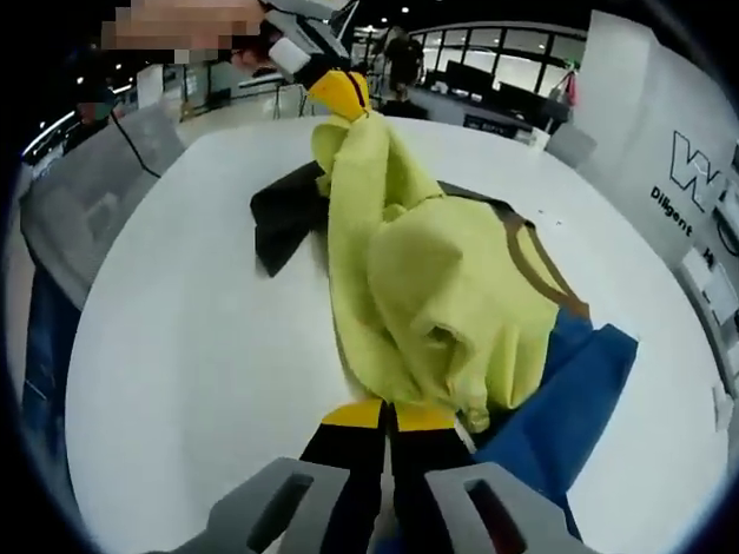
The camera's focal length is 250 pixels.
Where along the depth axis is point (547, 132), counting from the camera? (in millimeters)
1637 mm or so.
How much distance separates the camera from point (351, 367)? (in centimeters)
The depth is 12.8 cm.
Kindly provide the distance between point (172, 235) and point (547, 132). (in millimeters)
About 2732 mm apart.
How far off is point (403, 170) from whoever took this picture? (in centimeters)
About 18.5 cm.
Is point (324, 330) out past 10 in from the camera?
No.
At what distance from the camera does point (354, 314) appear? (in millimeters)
Point (354, 314) sits about 148 mm away.
